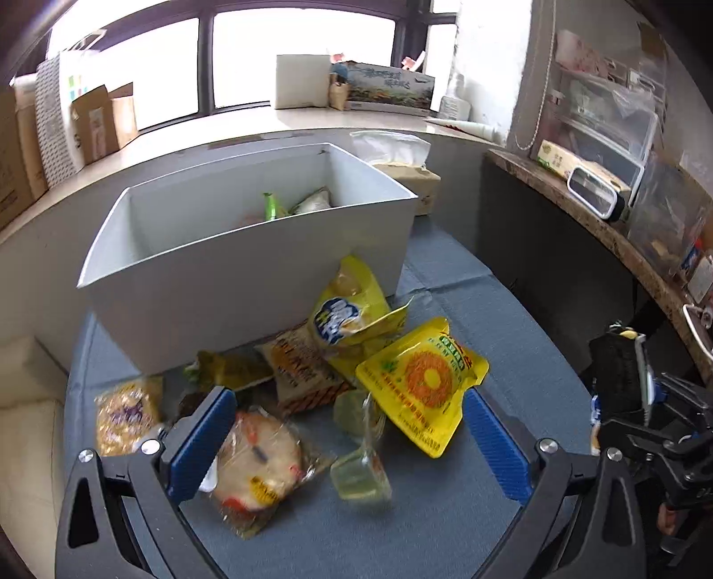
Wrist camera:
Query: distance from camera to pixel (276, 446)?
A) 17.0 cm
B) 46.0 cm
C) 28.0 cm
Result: A) 17.0 cm
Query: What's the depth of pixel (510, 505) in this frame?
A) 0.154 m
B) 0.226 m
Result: A) 0.154 m
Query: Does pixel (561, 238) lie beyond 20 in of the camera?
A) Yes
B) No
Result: A) Yes
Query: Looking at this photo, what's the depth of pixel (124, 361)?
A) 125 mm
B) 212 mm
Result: B) 212 mm
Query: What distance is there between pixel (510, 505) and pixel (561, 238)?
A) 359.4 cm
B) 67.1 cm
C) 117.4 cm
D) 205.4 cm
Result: C) 117.4 cm
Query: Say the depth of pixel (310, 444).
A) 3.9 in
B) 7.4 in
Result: B) 7.4 in
